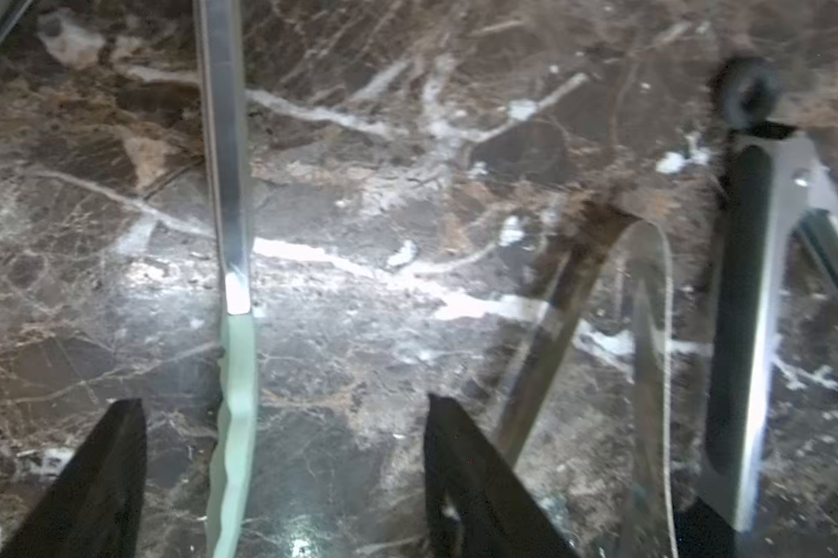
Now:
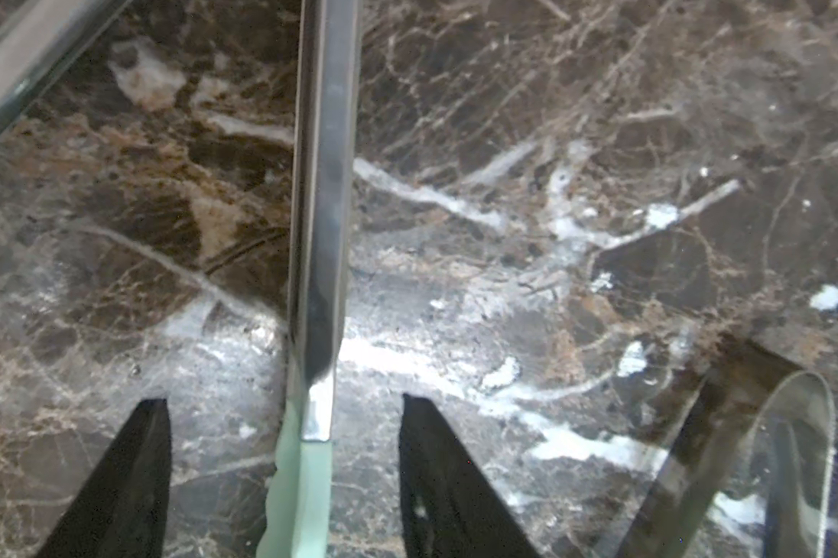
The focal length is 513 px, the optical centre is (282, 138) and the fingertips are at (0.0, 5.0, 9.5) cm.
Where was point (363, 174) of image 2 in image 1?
[265, 103]
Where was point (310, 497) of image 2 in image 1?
[240, 356]
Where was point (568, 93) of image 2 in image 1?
[430, 16]
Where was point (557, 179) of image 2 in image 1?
[430, 89]
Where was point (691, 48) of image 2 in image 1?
out of view
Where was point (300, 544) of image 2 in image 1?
[232, 393]
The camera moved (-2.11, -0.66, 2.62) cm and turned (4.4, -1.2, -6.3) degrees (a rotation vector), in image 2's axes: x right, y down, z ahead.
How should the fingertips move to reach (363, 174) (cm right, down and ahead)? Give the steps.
In image 1: (265, 103)
Lens distortion: small
With the camera's turn undone = (265, 103) rotated by (-4.4, 1.2, 6.3) degrees = (278, 141)
Disparity in x = 278 - 363 = -85 px
Pixels from centre = 278 - 282 = -4 px
Depth = (focal length × move right - pixels from centre × move ahead) / disparity = (513 × (-2.11) - (-4) × 2.62) / (-85) = (-1082.43 - (-10.48)) / (-85) = -1071.95 / (-85) = 12.6 cm
Right of the camera = (x - centre x) × depth / focal length = (363 - 282) × 12.6 / 513 = 2.0 cm
Down from the camera = (y - centre y) × depth / focal length = (174 - 138) × 12.6 / 513 = 0.9 cm
Offset = (right, down, depth) - fingertips = (2.0, 0.9, 12.6) - (0.0, 5.0, 9.5) = (2.0, -4.1, 3.1) cm
Between the fingers? no
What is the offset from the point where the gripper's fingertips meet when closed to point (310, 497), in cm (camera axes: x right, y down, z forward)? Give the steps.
In image 1: (240, 356)
Lens distortion: small
With the camera's turn undone = (240, 356) rotated by (-4.4, 1.2, 6.3) degrees = (223, 398)
Disparity in y = 398 - 497 = -99 px
Pixels from centre = 398 - 138 = 260 px
Depth = (focal length × move down - pixels from centre × move ahead) / disparity = (513 × (-0.66) - 260 × 2.62) / (-99) = (-338.58 - 681.2) / (-99) = -1019.78 / (-99) = 10.3 cm
Right of the camera ≈ 0.6 cm
Down from the camera ≈ 6.8 cm
Offset = (right, down, depth) - fingertips = (0.6, 6.8, 10.3) - (0.0, 5.0, 9.5) = (0.6, 1.8, 0.8) cm
Between the fingers? no
